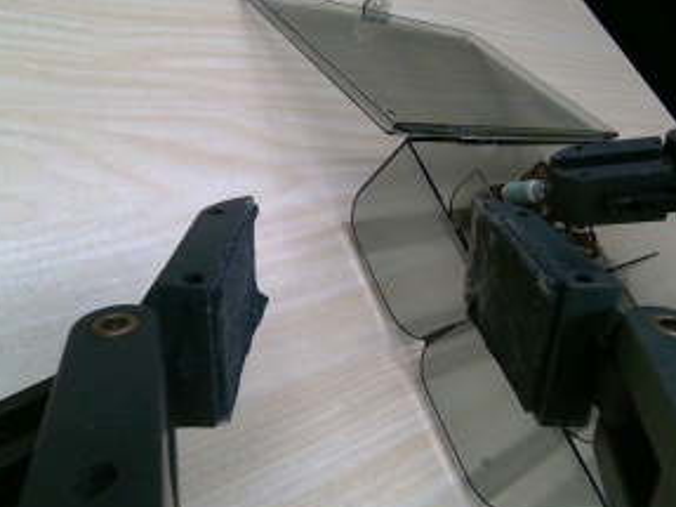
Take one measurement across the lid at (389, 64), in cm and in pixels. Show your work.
Physical size ≈ 15.6 cm
Opposite edges: (248, 1), (558, 140)
Size in pixels = √((558 - 248)² + (140 - 1)²) = 340 px
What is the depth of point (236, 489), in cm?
13.2
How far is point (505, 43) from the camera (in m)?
0.389
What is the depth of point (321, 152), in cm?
21.5
